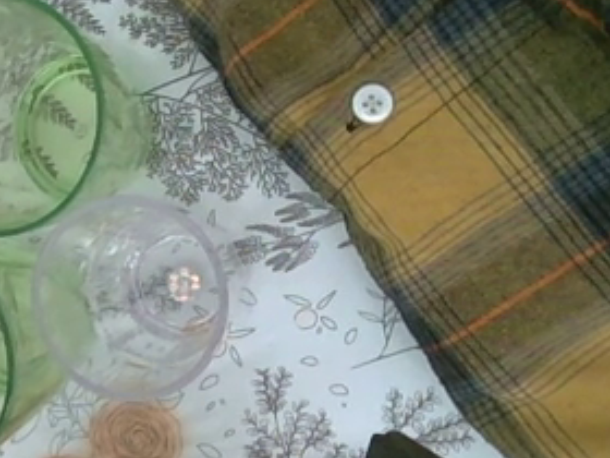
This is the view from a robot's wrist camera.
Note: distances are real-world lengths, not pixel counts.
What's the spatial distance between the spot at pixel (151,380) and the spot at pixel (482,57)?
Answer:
14.2 cm
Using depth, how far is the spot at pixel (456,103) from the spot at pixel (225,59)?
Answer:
7.8 cm
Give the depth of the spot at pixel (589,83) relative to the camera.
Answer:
27.2 cm
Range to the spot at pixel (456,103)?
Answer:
27.7 cm
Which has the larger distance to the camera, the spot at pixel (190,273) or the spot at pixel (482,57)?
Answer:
The spot at pixel (190,273)
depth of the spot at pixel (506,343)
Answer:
28.4 cm
